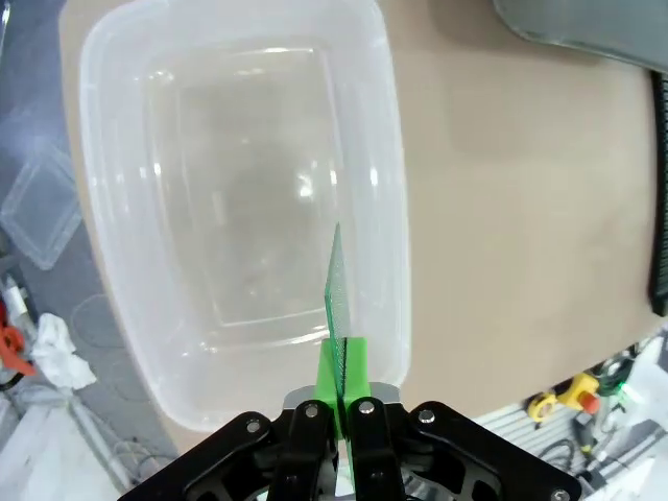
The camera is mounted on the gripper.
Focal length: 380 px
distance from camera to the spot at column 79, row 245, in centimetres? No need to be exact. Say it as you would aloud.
one hundred seventeen centimetres
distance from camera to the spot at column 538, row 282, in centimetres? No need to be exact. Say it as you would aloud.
forty-three centimetres
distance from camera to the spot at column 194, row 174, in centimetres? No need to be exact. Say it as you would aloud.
thirty-two centimetres
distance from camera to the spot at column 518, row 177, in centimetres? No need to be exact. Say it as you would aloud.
thirty-eight centimetres
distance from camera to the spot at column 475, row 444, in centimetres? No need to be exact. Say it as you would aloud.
nine centimetres
